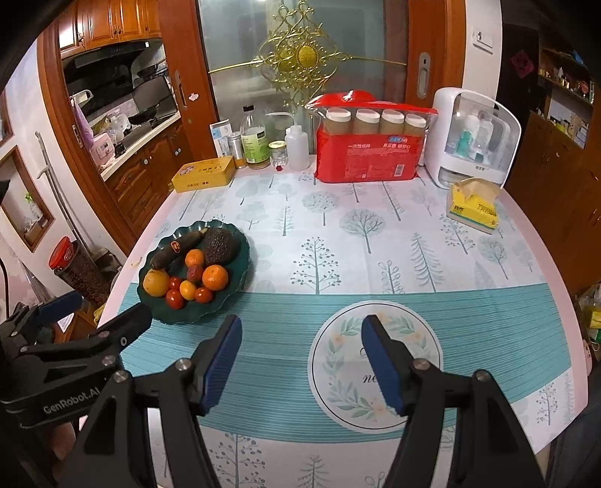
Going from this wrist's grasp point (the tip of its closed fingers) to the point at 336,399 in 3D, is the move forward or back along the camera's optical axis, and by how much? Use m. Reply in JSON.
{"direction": "forward", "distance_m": 0.131}

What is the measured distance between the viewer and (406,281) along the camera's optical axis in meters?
0.37

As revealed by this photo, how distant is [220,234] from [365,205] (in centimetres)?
32.0

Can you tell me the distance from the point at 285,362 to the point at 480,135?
73.0 cm

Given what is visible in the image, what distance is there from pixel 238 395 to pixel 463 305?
389 millimetres

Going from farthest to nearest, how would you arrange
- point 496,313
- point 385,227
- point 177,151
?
point 177,151, point 385,227, point 496,313

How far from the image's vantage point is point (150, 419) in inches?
9.05

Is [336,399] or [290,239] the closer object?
[336,399]

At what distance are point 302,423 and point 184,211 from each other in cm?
55.0

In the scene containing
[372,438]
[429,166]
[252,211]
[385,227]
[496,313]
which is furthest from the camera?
[429,166]

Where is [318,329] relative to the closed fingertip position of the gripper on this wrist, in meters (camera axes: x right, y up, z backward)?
(0.024, -0.068, -0.199)

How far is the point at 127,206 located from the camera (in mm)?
1100

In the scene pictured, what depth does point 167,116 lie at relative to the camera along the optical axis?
1.50 m

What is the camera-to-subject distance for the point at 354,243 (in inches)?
16.92

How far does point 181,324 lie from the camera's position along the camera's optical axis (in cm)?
33.9

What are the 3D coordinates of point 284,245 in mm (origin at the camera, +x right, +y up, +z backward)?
(-33, 25, -438)

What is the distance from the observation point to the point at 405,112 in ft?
1.38

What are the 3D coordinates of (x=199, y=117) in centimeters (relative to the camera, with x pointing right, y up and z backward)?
(-33.3, 46.0, -59.0)

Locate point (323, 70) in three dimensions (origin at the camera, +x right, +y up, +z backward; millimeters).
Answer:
(63, 537, -490)

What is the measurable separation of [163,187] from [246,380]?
1.69m

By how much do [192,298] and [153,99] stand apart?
7.224 ft

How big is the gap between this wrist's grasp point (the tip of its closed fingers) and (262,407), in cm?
21.3

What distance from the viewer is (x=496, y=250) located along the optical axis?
390 mm

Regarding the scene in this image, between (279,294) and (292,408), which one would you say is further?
(279,294)

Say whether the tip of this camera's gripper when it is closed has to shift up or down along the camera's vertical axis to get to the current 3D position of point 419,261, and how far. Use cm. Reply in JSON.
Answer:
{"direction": "up", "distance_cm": 3.2}

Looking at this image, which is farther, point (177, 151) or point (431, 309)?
point (177, 151)

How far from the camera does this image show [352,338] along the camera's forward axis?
12.38 inches
